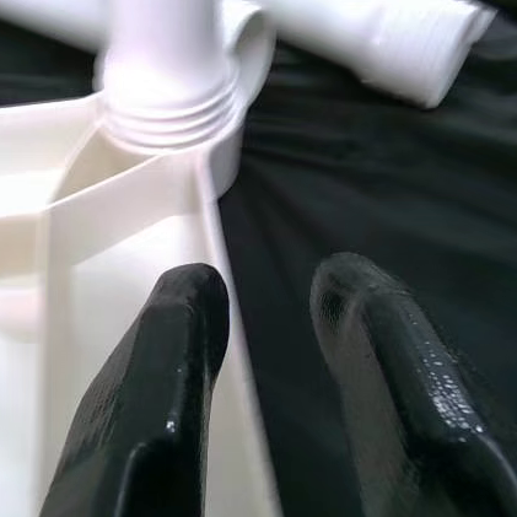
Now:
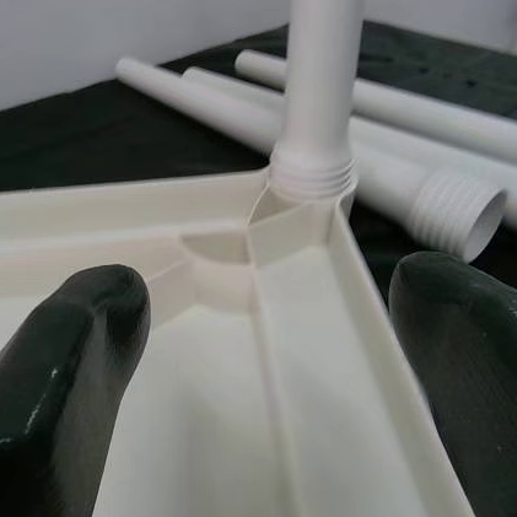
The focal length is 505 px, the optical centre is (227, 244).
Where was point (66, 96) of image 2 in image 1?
out of view
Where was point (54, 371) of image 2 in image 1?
on the gripper
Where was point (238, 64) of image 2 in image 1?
out of view
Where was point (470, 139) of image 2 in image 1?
out of view
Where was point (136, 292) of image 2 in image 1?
on the gripper
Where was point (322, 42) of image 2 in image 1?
out of view
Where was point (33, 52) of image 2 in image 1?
out of view
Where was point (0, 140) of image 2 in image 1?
out of view
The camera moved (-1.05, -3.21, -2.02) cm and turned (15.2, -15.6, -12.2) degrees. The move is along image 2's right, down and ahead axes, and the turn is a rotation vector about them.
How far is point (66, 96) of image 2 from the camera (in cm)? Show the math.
In image 1: out of view, so can't triangulate
Depth ≈ 49.0 cm
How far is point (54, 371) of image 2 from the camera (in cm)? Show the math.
In image 1: it moves with the camera, so can't triangulate
Depth ≈ 6.2 cm
